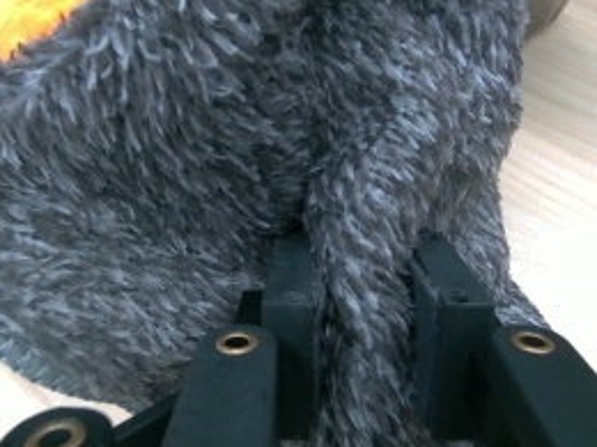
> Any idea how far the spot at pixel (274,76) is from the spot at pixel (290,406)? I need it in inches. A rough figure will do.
2
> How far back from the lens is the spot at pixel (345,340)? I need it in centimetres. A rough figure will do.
8
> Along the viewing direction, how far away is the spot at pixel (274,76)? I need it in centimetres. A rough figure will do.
8
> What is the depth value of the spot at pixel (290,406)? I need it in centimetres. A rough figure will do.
8
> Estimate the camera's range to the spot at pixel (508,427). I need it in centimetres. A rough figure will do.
6
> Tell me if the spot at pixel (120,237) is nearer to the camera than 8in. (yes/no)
Yes.
